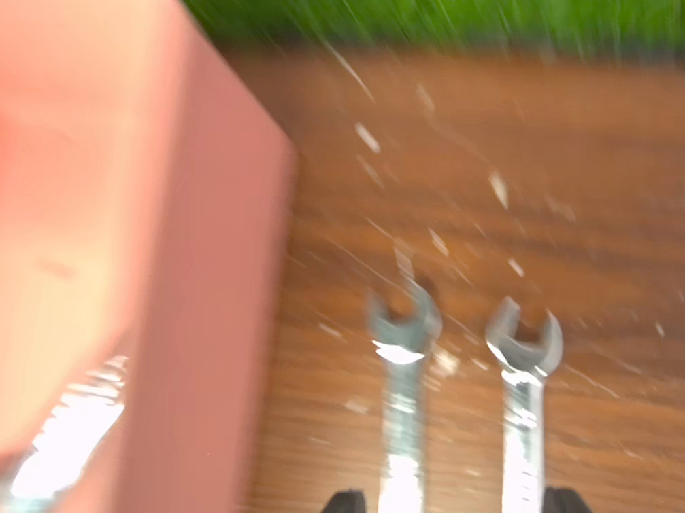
the surface at <479, 377> distance to camera (millimetres): 172
the surface at <32, 347>-the surface at <503, 165> closer to camera: surface at <503, 165>
depth to the surface at <377, 191> (millimetres): 190
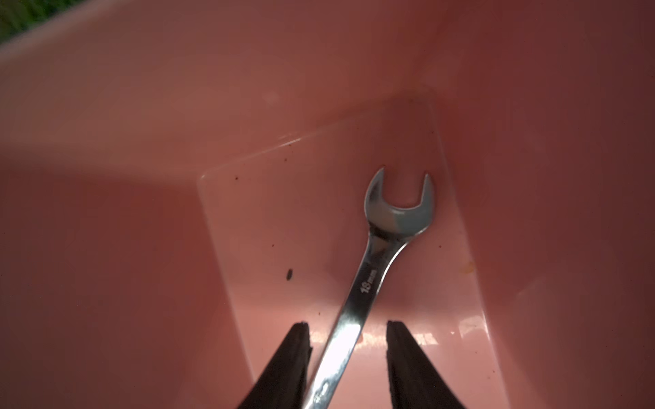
the surface at <366, 185> distance to camera (millimetres): 129
the surface at <356, 219>-the surface at <196, 138> closer to camera: surface at <196, 138>
depth to the surface at <316, 297> (millimetres): 135
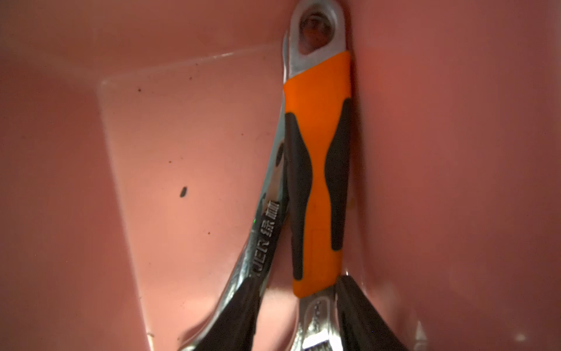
the surface at <180, 174> distance to camera (millimetres): 118
depth to the surface at <282, 149> (millimetres): 104
